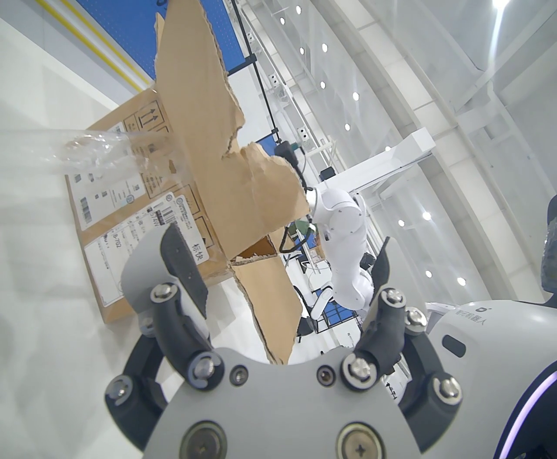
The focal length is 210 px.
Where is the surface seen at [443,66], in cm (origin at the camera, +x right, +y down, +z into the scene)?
(317.6, -325.7, 378.9)

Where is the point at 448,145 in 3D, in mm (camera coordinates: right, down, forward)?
(3396, -1735, 4094)

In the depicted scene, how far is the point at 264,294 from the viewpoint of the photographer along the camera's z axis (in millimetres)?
259

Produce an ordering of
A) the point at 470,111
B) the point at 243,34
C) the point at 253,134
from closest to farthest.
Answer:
the point at 243,34 → the point at 253,134 → the point at 470,111

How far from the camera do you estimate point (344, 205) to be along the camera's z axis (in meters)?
0.414

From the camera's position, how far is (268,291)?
10.97 inches

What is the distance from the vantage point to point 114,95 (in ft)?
4.656

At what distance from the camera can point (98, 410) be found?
0.180m

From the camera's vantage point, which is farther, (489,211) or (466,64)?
(489,211)

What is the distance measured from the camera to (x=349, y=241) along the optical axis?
444mm

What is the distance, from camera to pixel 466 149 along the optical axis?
4062 millimetres

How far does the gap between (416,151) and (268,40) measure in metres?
6.212

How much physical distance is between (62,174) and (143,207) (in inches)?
5.46

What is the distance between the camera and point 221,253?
207 mm

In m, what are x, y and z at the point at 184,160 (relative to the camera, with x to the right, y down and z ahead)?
(-0.105, -0.075, 0.219)

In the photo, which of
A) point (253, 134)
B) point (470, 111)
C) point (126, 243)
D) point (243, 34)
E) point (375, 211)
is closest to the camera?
point (126, 243)

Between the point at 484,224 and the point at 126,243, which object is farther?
the point at 484,224

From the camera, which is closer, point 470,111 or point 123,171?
point 123,171

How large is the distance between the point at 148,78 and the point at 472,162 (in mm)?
5598

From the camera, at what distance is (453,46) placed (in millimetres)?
3428

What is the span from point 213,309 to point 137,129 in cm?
35.8

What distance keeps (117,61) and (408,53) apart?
537.7cm

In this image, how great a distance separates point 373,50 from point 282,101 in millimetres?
3239
